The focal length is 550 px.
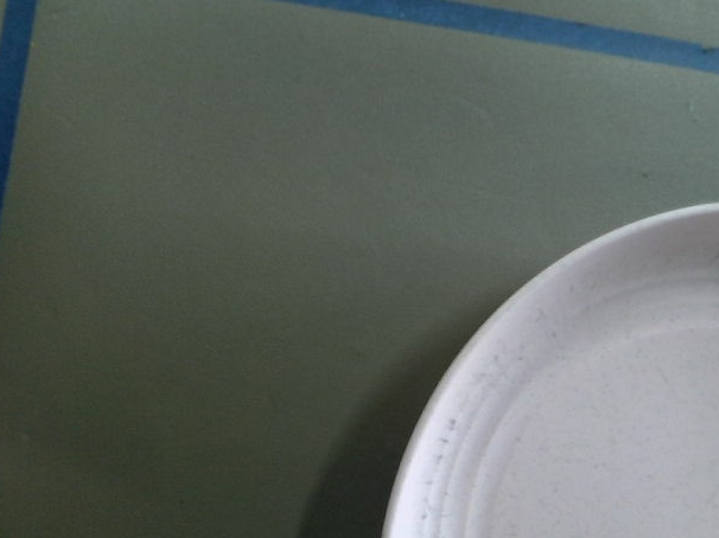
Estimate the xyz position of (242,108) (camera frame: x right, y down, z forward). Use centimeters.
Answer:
(-4.0, -5.4, 18.9)

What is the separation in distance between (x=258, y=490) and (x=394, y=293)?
0.262 feet

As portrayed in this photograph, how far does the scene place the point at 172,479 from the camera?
0.181 m

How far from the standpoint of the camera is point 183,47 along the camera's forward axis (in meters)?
0.189

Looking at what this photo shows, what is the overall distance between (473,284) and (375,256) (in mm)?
35

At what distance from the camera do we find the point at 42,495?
179 millimetres

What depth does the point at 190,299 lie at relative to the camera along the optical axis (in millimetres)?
185

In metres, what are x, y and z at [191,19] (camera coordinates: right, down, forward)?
(-0.057, -0.085, 0.189)

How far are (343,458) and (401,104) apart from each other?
0.401 feet

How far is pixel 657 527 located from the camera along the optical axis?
0.177 meters

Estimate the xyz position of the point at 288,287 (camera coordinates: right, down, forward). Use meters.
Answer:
(-0.024, 0.006, 0.186)

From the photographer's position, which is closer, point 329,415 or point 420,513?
point 420,513

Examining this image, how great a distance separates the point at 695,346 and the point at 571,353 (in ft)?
0.145

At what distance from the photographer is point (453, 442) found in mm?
161

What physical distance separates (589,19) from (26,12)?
0.635ft

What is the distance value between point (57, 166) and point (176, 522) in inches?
4.88

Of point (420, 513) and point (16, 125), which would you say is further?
point (16, 125)

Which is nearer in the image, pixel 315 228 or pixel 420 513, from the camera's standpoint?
pixel 420 513

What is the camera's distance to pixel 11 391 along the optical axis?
0.591ft

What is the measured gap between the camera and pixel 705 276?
0.176m

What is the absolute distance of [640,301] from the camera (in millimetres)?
177
